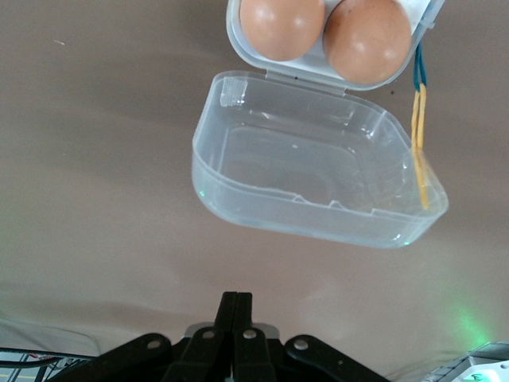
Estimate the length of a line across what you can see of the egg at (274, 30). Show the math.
True span ≈ 4.0 cm
Edge pixels: (242, 30), (321, 30)
Apparent span = 321 - 242 = 79 px
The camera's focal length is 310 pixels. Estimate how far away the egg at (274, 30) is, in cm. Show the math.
Depth = focal length × true span / apparent span = 310 × 4.0 / 79 = 15.7 cm
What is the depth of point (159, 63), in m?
0.205
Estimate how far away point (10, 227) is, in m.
0.327
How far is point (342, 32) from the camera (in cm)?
15.1
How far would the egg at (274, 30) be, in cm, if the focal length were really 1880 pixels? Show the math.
Depth = focal length × true span / apparent span = 1880 × 4.0 / 79 = 95.2 cm
